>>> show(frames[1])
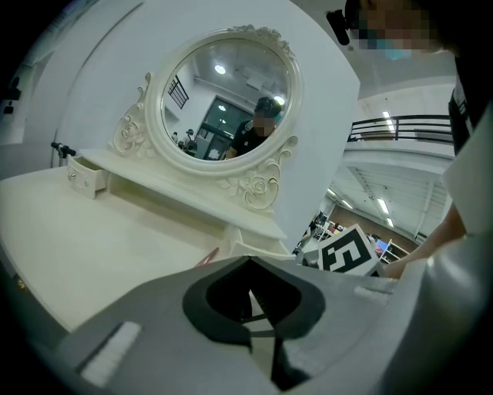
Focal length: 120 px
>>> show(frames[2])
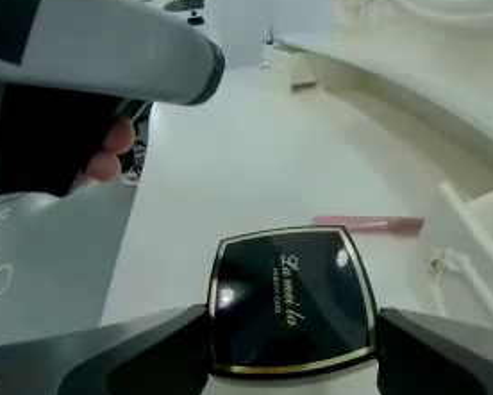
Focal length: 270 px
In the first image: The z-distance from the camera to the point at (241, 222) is 293 millimeters.
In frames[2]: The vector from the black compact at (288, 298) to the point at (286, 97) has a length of 427 millimeters.
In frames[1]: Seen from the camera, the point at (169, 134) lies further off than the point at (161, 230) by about 89 millimeters.
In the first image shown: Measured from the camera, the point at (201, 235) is 304 millimeters away.
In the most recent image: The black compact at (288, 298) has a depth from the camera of 85 millimeters.
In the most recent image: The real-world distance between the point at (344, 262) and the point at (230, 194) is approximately 181 millimeters.
